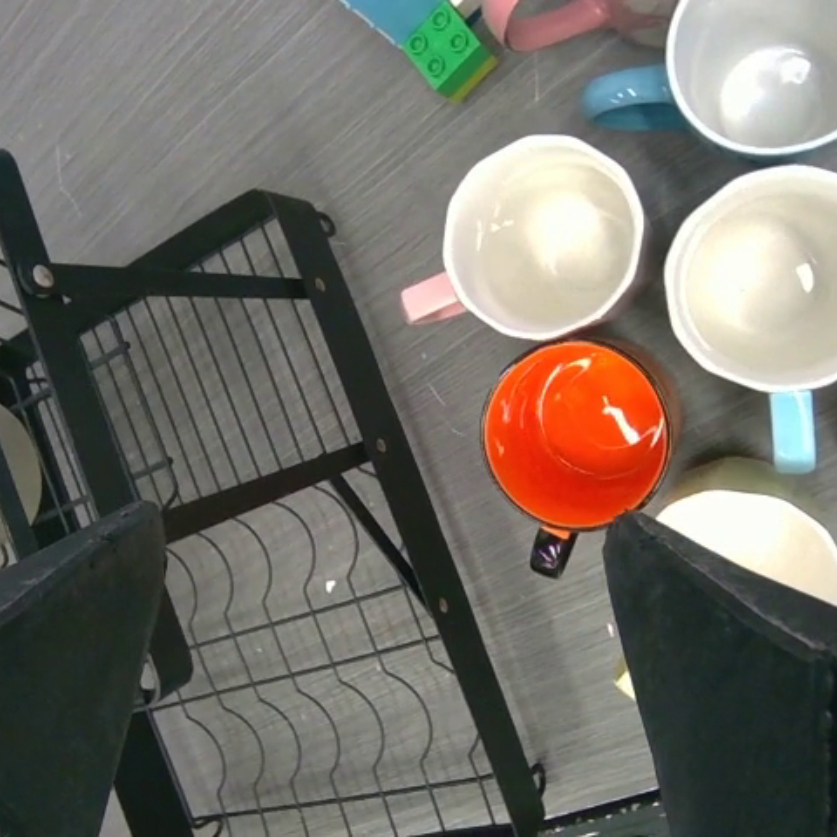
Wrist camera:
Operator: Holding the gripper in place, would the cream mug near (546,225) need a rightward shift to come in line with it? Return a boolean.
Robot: false
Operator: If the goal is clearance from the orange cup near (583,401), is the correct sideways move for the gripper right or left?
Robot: left
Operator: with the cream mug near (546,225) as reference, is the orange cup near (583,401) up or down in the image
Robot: down
